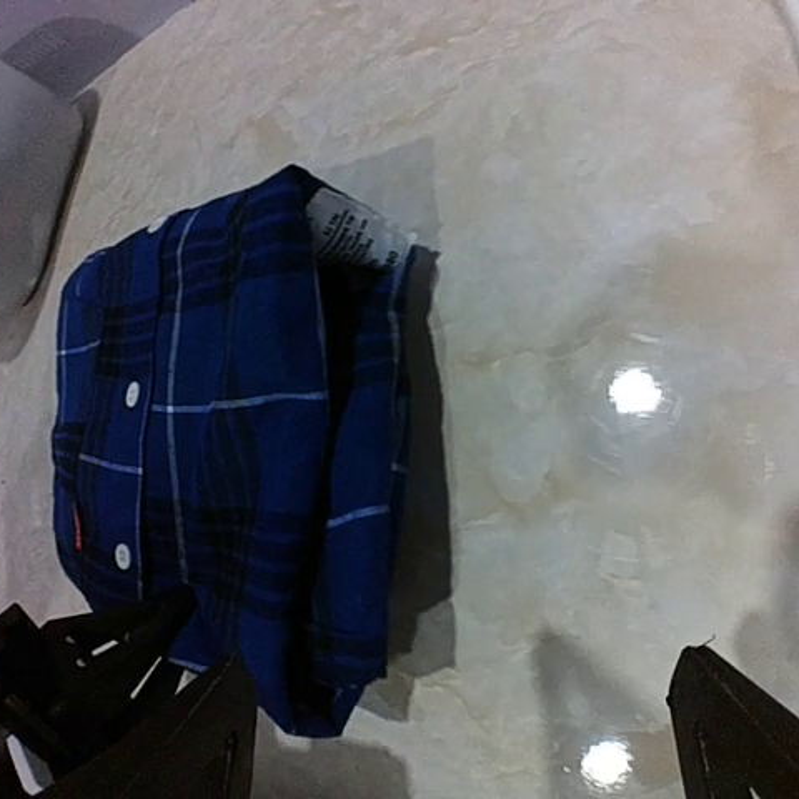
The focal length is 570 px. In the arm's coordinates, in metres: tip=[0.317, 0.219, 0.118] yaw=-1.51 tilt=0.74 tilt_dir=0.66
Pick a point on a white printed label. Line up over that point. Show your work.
White printed label: pixel (352, 233)
Going straight down, the gripper lands at: (605, 587)
Offset right in the picture ≈ -0.082 m
Offset up in the picture ≈ 0.135 m
Picture right, in the arm's axes = (cos(yaw), sin(yaw)) = (cos(-1.51), sin(-1.51)) = (0.061, -0.998)
Picture up, in the arm's axes = (-sin(yaw), cos(yaw)) = (0.998, 0.061)
Move = offset right × picture right + offset up × picture up = -0.082 × (0.061, -0.998) + 0.135 × (0.998, 0.061) = (0.130, 0.090) m
Goal = tip + move = (0.317, 0.219) + (0.130, 0.090) = (0.447, 0.309) m
Length of the move = √(0.130² + 0.090²) = 0.158 m
Lined up already (within 0.02 m)? 0.158 ≥ 0.02, so no
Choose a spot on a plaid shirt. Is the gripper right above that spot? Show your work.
Plaid shirt: pixel (230, 433)
Going straight down, the gripper lands at: (605, 587)
Offset right in the picture ≈ -0.122 m
Offset up in the picture ≈ 0.058 m
Picture right, in the arm's axes = (cos(yaw), sin(yaw)) = (cos(-1.51), sin(-1.51)) = (0.061, -0.998)
Picture up, in the arm's axes = (-sin(yaw), cos(yaw)) = (0.998, 0.061)
Move = offset right × picture right + offset up × picture up = -0.122 × (0.061, -0.998) + 0.058 × (0.998, 0.061) = (0.050, 0.125) m
Goal = tip + move = (0.317, 0.219) + (0.050, 0.125) = (0.367, 0.344) m
Length of the move = √(0.050² + 0.125²) = 0.135 m
Lined up (within 0.02 m)? 0.135 ≥ 0.02, so no
